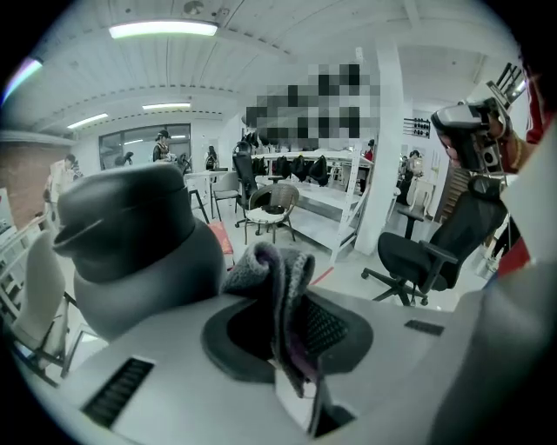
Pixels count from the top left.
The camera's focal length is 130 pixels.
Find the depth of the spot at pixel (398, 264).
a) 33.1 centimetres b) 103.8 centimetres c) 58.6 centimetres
c)
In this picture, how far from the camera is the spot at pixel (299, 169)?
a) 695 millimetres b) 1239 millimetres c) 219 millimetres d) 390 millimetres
b)
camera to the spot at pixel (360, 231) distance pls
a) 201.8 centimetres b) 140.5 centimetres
b)
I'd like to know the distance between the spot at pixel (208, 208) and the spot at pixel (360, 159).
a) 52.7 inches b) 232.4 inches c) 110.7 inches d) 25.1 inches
c)
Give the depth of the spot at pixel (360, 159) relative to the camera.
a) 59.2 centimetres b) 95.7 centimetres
b)
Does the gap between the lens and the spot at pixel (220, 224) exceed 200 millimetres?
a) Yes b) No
a)
